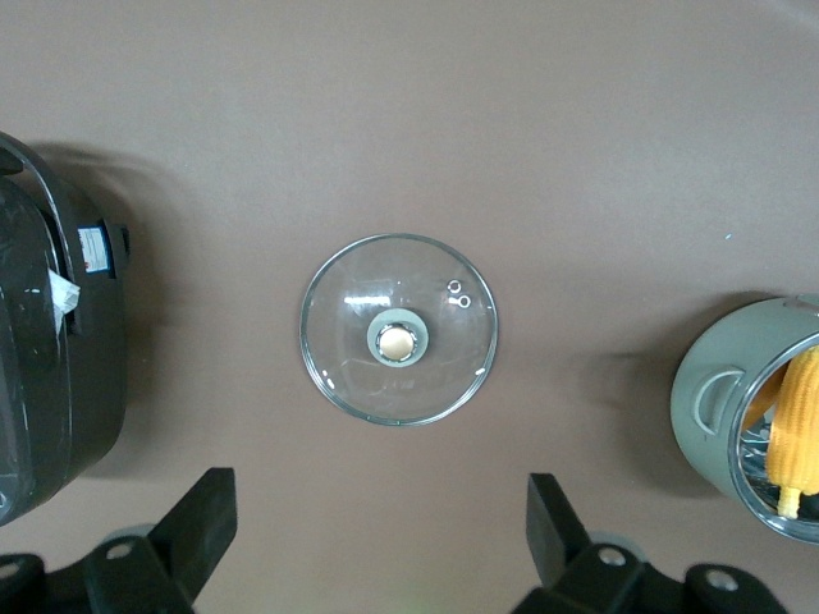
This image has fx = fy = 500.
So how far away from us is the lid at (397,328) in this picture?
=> 56.7 cm
